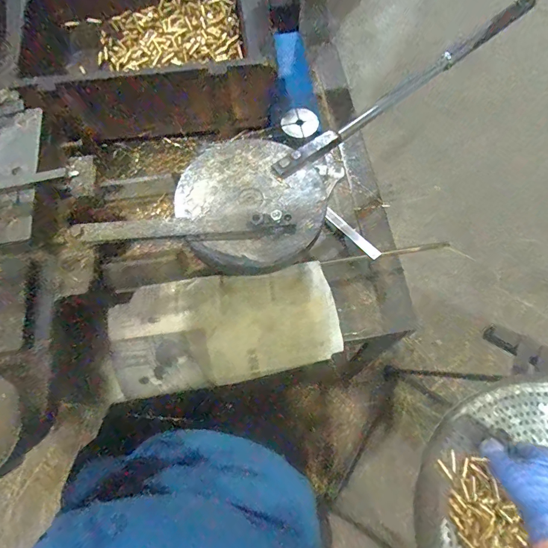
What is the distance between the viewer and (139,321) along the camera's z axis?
53.2 centimetres

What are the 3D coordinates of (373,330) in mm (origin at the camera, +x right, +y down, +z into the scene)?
(147, 84, 563)

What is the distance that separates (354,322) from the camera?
0.57 metres

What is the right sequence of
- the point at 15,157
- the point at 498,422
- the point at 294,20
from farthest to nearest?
1. the point at 294,20
2. the point at 498,422
3. the point at 15,157

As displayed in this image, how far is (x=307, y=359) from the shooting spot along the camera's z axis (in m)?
0.55

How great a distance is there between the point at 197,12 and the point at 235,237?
546mm

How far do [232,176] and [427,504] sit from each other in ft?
1.63

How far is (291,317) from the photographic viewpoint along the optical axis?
53.0cm

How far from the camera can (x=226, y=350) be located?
53.1cm

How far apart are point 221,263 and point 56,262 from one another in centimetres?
19.2

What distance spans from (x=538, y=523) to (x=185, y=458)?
0.40 metres

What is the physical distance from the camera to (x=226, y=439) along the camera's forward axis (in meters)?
0.54

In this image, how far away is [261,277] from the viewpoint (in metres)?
0.55

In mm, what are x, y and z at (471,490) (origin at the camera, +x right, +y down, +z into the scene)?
(259, 284, 497)

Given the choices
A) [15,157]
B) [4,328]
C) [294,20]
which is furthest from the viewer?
[294,20]

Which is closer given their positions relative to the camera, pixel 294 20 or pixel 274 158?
pixel 274 158

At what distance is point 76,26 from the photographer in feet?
2.38

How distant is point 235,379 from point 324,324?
6.01 inches

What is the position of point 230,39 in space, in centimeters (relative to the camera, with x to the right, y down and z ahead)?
(-8.1, -44.2, 71.3)

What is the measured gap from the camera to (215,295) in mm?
543

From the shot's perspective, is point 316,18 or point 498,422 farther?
point 316,18

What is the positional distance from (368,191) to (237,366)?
0.37m

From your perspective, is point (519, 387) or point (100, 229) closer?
point (100, 229)
